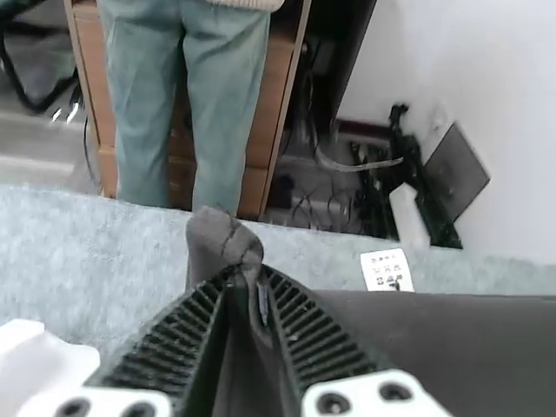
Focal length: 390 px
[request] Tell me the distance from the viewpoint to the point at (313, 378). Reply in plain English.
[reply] The depth at the point at (313, 378) is 0.080 metres.
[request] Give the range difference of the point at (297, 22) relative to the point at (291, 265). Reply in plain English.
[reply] The depth gap between the point at (291, 265) and the farther point at (297, 22) is 0.637 metres.
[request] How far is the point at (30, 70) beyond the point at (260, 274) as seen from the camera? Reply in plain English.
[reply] The distance from the camera to the point at (30, 70) exceeds that to the point at (260, 274) by 1.560 metres.
